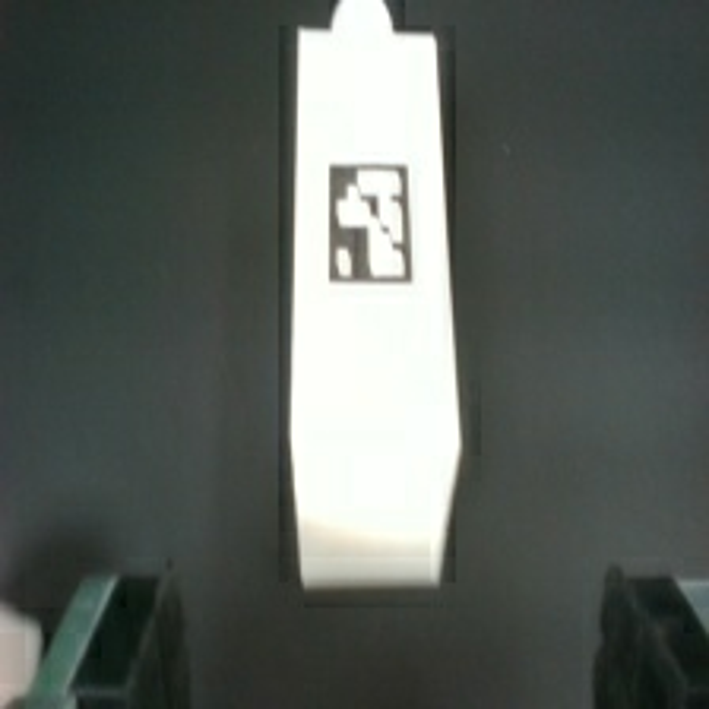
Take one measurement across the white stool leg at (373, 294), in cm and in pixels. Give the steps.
True span ≈ 3.5 cm
Endpoints: (292, 294), (451, 294)
Apparent span = 451 - 292 = 159 px
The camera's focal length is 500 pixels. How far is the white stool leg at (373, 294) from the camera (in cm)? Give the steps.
Depth = focal length · true span / apparent span = 500 · 3.5 / 159 = 11.0 cm
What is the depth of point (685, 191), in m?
0.162
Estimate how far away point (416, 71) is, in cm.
12.8
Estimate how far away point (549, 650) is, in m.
0.124
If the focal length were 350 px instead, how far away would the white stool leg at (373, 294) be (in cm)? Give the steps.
Depth = focal length · true span / apparent span = 350 · 3.5 / 159 = 7.7 cm
